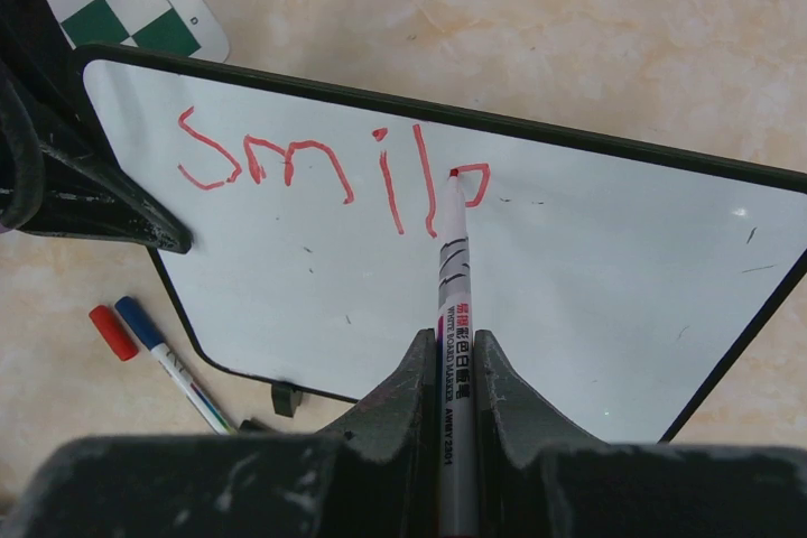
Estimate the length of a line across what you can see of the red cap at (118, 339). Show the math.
Real size: about 4.3 cm
Edge pixels: (96, 307), (131, 358)
Apparent size = sqrt((131 - 96)^2 + (358 - 307)^2) = 62 px
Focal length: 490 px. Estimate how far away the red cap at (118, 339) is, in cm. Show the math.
Distance = focal length * real size / apparent size = 490 * 4.3 / 62 = 34.0 cm
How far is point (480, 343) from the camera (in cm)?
12.3
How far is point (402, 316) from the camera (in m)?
0.25
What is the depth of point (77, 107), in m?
0.21
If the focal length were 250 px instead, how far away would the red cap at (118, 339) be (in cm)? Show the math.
Distance = focal length * real size / apparent size = 250 * 4.3 / 62 = 17.3 cm
